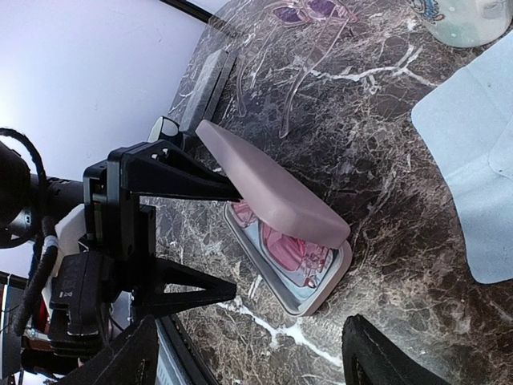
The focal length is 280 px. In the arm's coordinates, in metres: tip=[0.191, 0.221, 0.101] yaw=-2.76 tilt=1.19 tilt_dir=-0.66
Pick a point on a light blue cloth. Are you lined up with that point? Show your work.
Light blue cloth: pixel (463, 123)
Where the gripper would land if lowered straight down: (373, 320)
Gap right in the picture ≈ 0.089 m
Gap up in the picture ≈ 0.099 m
Picture right, in the arm's axes = (cos(yaw), sin(yaw)) = (cos(-2.76), sin(-2.76)) = (-0.928, -0.372)
Picture up, in the arm's axes = (-sin(yaw), cos(yaw)) = (0.372, -0.928)
Move = gap right × picture right + gap up × picture up = 0.089 × (-0.928, -0.372) + 0.099 × (0.372, -0.928) = (-0.046, -0.125) m
Target = tip + move = (0.191, 0.221) + (-0.046, -0.125) = (0.145, 0.096) m
Distance to move = √((-0.046)² + (-0.125)²) = 0.133 m
Lined up (within 0.02 m)? 0.133 ≥ 0.02, so no
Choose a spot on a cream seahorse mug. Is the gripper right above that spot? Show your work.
Cream seahorse mug: pixel (460, 23)
Where the gripper would land if lowered straight down: (373, 320)
Gap right in the picture ≈ 0.123 m
Gap up in the picture ≈ 0.146 m
Picture right, in the arm's axes = (cos(yaw), sin(yaw)) = (cos(-2.76), sin(-2.76)) = (-0.928, -0.372)
Picture up, in the arm's axes = (-sin(yaw), cos(yaw)) = (0.372, -0.928)
Move = gap right × picture right + gap up × picture up = 0.123 × (-0.928, -0.372) + 0.146 × (0.372, -0.928) = (-0.060, -0.181) m
Target = tip + move = (0.191, 0.221) + (-0.060, -0.181) = (0.131, 0.040) m
Distance to move = √((-0.060)² + (-0.181)²) = 0.191 m
Lined up (within 0.02 m)? 0.191 ≥ 0.02, so no
